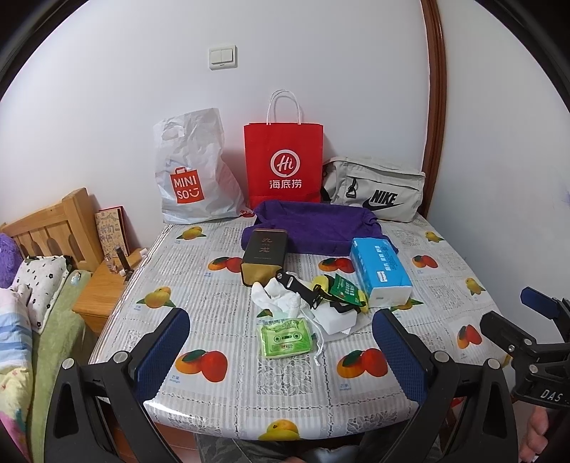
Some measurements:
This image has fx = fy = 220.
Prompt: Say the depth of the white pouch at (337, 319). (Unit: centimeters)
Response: 30.7 cm.

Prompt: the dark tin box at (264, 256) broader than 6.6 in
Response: Nope.

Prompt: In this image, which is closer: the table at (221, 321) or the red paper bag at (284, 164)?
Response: The table.

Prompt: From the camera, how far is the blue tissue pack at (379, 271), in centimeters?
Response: 37.6 cm.

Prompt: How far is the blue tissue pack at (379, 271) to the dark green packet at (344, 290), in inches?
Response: 3.4 in.

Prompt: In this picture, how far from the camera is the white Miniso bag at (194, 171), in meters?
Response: 0.508 m.

